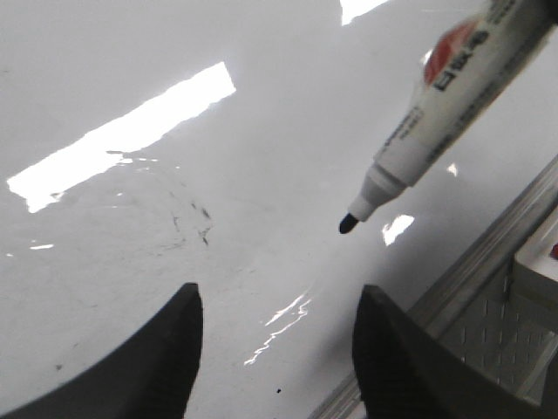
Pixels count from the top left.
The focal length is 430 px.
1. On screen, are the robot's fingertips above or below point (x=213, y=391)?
Above.
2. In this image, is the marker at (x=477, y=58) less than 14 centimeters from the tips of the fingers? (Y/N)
Y.
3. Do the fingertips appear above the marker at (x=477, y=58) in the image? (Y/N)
N.
